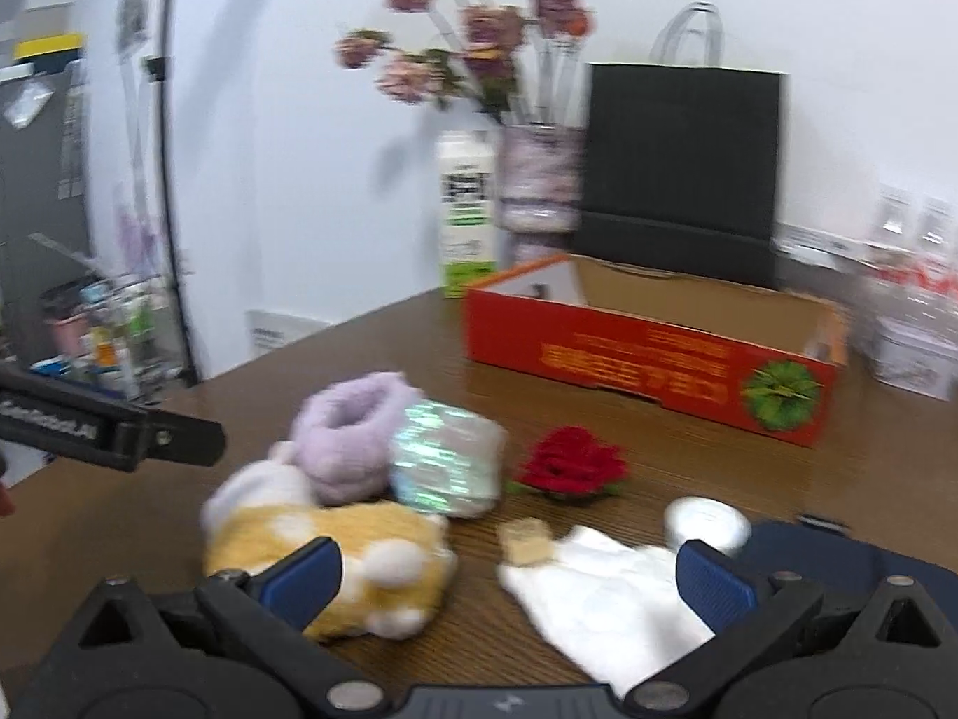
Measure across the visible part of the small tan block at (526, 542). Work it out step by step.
Real size ≈ 2.6 cm
Endpoints: (500, 548), (552, 537)
Apparent size = √((552 - 500)² + (548 - 537)²) = 53 px
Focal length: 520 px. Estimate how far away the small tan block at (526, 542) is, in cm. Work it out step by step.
Distance from the camera = focal length × real size / apparent size = 520 × 2.6 / 53 = 25.5 cm
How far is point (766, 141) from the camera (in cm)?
46.6
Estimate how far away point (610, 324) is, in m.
0.40
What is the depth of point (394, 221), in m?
0.92
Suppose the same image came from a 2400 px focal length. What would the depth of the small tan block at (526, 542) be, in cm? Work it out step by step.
Distance from the camera = focal length × real size / apparent size = 2400 × 2.6 / 53 = 117.7 cm
